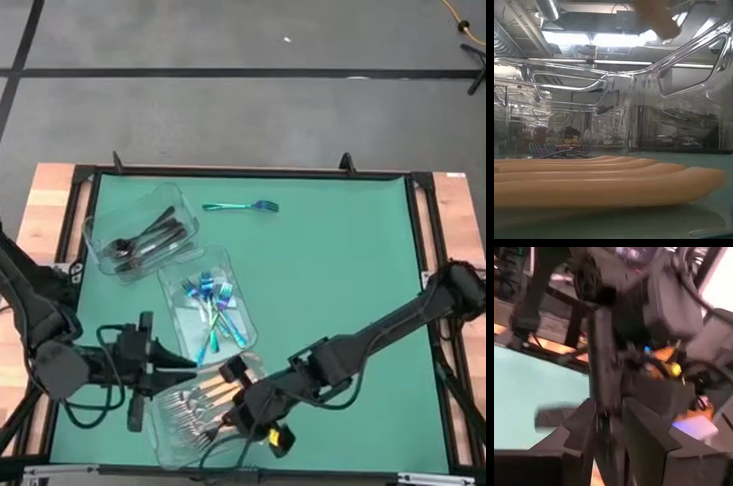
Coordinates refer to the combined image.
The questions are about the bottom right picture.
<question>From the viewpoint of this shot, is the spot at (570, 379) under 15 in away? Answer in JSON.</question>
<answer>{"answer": false}</answer>
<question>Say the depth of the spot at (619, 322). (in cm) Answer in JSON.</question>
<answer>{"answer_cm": 21.4}</answer>
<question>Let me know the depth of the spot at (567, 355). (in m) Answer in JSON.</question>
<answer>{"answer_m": 0.674}</answer>
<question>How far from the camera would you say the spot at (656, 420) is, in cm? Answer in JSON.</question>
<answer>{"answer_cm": 8.0}</answer>
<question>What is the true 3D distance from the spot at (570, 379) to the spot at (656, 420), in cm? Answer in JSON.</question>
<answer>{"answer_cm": 59.9}</answer>
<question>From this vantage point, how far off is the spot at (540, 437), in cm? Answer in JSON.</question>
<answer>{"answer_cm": 44.5}</answer>
